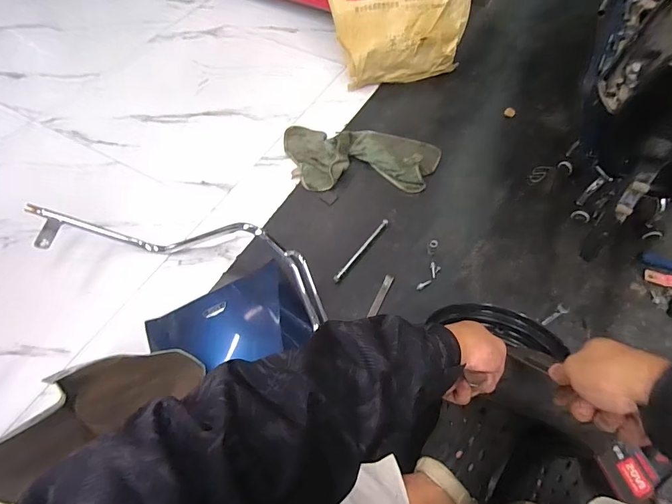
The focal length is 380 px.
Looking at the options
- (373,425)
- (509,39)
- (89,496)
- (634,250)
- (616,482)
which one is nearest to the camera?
(89,496)

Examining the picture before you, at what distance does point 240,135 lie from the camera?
1280mm

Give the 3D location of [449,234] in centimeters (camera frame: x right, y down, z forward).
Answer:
(32.4, -5.0, 104.5)

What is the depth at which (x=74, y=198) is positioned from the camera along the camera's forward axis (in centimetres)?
110.3

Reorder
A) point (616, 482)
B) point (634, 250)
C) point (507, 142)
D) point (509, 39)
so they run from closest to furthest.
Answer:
point (616, 482)
point (634, 250)
point (507, 142)
point (509, 39)

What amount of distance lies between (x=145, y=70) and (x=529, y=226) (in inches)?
56.06

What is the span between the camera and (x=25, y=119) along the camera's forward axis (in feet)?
4.376

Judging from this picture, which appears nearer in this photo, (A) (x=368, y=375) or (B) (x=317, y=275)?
(A) (x=368, y=375)

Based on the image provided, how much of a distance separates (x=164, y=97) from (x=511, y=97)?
1.241 m

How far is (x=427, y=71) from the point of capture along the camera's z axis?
1322mm

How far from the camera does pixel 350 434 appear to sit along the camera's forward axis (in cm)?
25.5

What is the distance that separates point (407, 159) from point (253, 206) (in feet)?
1.600

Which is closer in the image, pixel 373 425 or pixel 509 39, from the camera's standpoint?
pixel 373 425

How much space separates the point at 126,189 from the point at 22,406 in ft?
1.984

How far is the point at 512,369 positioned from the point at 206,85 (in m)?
1.422

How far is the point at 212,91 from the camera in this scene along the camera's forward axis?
1422mm

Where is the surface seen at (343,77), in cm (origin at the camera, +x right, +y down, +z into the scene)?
(3.2, -64.7, 139.4)

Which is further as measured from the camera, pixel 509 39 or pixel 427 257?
pixel 509 39

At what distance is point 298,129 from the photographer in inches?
48.79

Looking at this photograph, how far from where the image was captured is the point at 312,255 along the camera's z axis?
98.2 centimetres

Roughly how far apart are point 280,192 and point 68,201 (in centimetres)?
57.2

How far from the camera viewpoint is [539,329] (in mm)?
621

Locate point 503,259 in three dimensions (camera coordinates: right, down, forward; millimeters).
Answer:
(458, 21, 997)
